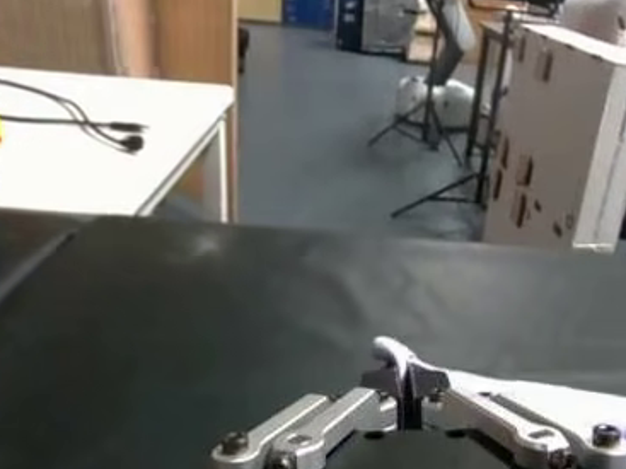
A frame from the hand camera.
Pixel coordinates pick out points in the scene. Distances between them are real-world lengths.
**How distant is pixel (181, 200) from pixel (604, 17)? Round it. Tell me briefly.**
6 feet or so.

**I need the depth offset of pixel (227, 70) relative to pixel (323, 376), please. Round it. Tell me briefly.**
Roughly 5 feet farther from the camera.

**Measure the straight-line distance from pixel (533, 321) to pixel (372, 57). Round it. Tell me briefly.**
They're about 19 feet apart.

